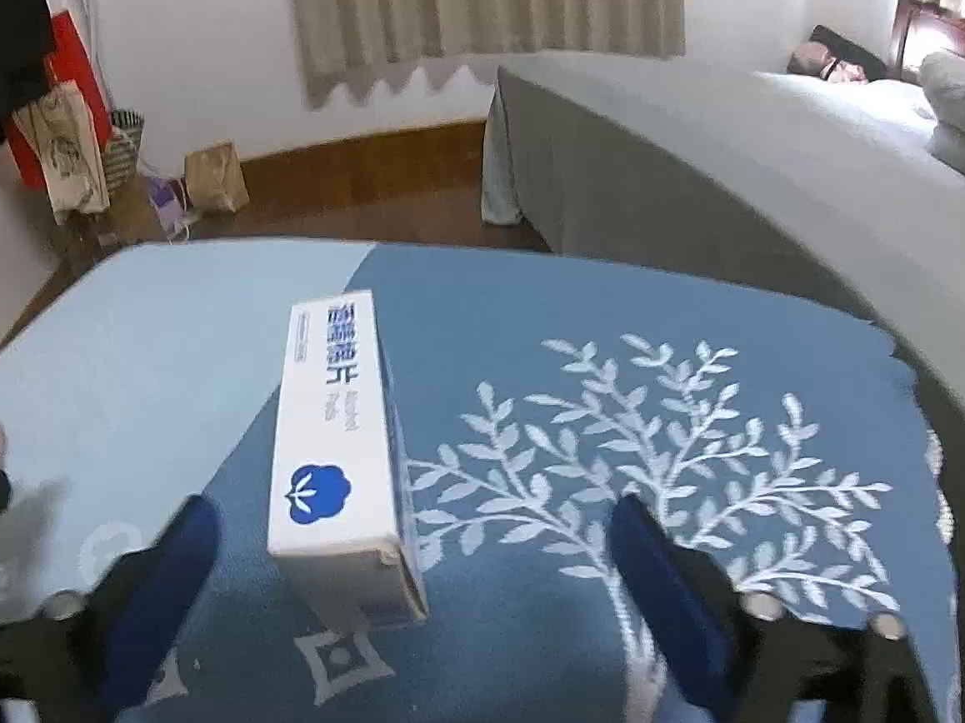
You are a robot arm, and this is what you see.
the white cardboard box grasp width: 3.2 centimetres
